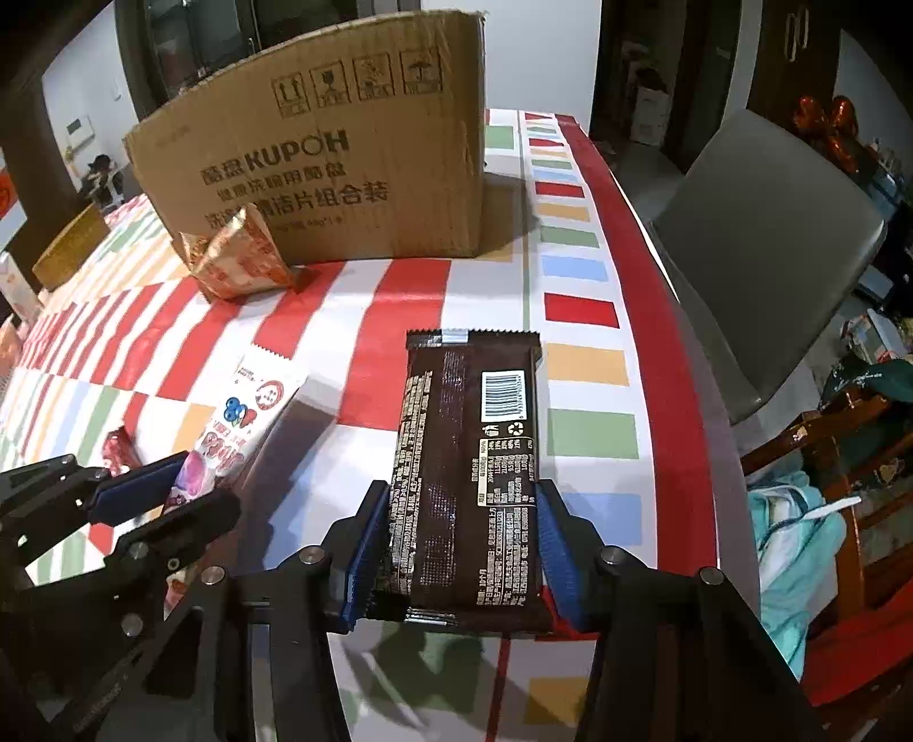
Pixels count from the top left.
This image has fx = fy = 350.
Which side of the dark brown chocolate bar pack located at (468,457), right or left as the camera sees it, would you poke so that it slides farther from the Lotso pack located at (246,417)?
Left

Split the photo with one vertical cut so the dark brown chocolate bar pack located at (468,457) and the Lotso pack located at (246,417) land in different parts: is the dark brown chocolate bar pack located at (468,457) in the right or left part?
Right

